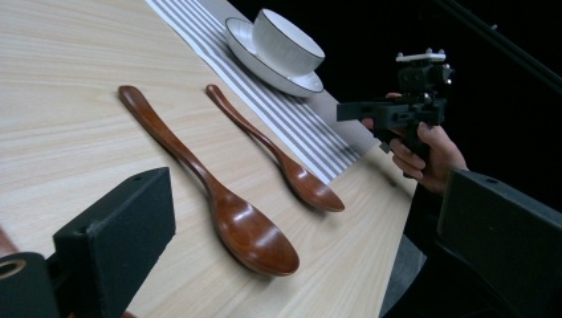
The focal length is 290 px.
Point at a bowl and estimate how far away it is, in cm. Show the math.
Pixel: (288, 49)
Opposite edges: (254, 25), (314, 68)
Apparent size = √((314 - 254)² + (68 - 25)²) = 74 px
Real size ≈ 10.4 cm
Distance from the camera = focal length · real size / apparent size = 290 · 10.4 / 74 = 40.8 cm
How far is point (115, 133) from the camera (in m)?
0.191
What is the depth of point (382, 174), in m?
0.439
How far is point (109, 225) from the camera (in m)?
0.055
